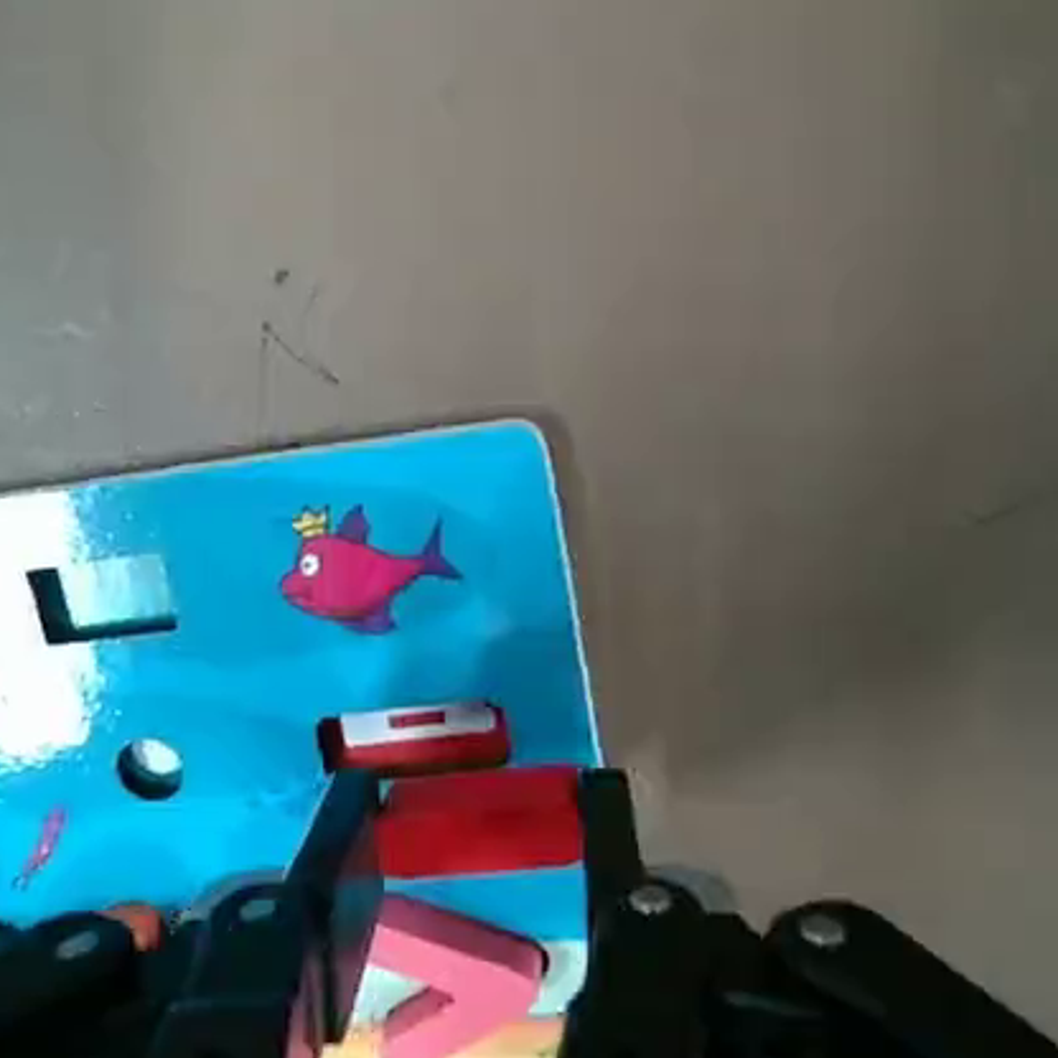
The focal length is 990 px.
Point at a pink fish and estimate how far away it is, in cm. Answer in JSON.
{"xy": [364, 568], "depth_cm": 16.3}
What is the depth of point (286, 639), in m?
0.166
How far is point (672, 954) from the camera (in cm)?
9.7
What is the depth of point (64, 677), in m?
0.171
